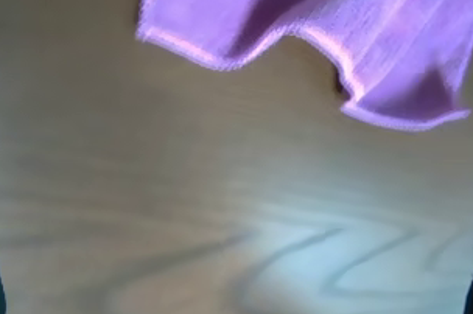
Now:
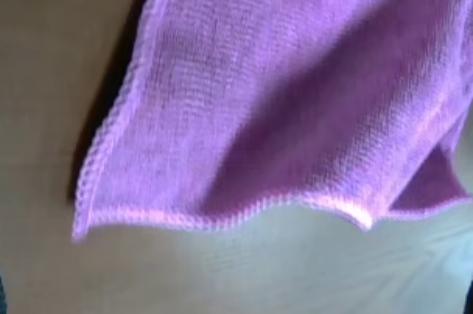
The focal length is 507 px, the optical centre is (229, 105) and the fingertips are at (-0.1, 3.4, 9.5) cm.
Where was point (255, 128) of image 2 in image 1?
out of view
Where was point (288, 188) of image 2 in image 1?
[290, 22]
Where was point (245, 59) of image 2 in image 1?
out of view
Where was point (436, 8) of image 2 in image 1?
out of view
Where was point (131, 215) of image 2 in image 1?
[176, 41]
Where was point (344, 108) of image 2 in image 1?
out of view
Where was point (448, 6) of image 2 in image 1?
out of view
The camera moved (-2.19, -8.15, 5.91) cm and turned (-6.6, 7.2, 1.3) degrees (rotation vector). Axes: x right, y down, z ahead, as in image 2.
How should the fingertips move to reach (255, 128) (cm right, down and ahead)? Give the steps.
In image 1: out of view, so can't triangulate
Estimated depth ≈ 16.5 cm
Right of the camera = (x - centre x) * depth / focal length = (255 - 229) * 16.5 / 507 = 0.8 cm
Down from the camera = (y - centre y) * depth / focal length = (128 - 105) * 16.5 / 507 = 0.7 cm
Offset = (right, down, depth) - fingertips = (0.8, 0.7, 16.5) - (-0.1, 3.4, 9.5) = (0.9, -2.7, 7.0) cm
If I closed now, would that point be between the fingertips? no
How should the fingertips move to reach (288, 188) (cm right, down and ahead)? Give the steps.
In image 1: (290, 22)
Lens distortion: small
With the camera's turn undone = (290, 22) rotated by (6.6, -7.2, -1.3) degrees = (224, -39)
Disparity in y = -39 - 188 = -227 px
Pixels from centre = -39 - 105 = -144 px
Depth = (focal length * move down - pixels from centre * move ahead) / disparity = (507 * (-8.15) - (-144) * 5.91) / (-227) = (-4132.05 - (-851.04)) / (-227) = -3281.01 / (-227) = 14.5 cm
Right of the camera = (x - centre x) * depth / focal length = (288 - 229) * 14.5 / 507 = 1.7 cm
Down from the camera = (y - centre y) * depth / focal length = (188 - 105) * 14.5 / 507 = 2.4 cm
Offset = (right, down, depth) - fingertips = (1.7, 2.4, 14.5) - (-0.1, 3.4, 9.5) = (1.8, -1.0, 5.0) cm
If I closed now, would that point be between the fingertips? no
